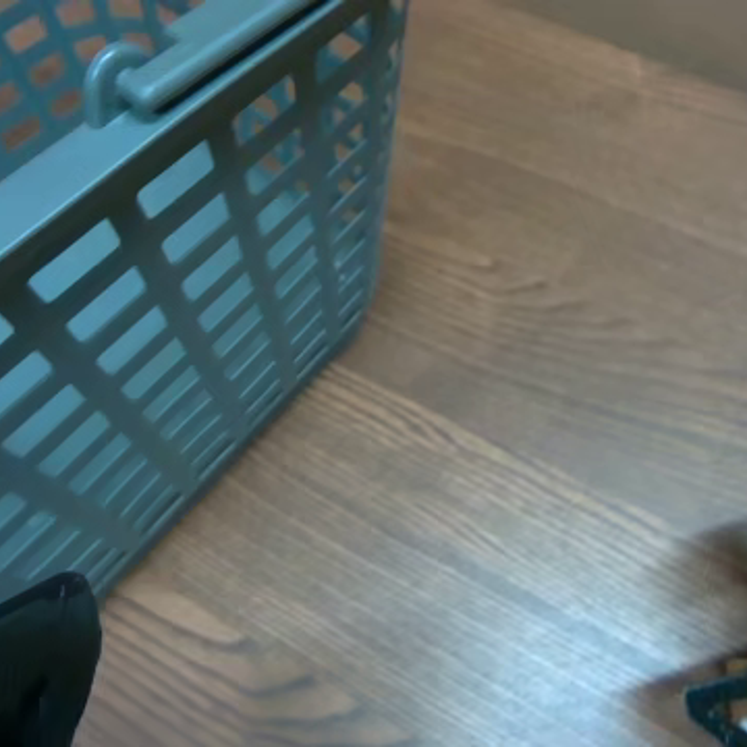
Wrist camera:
Checking alignment with the basket seen at (30,382): does the arm go left or right?
left
What's the approach-axis offset to the basket seen at (30,382) from the fingertips?
0.100 m
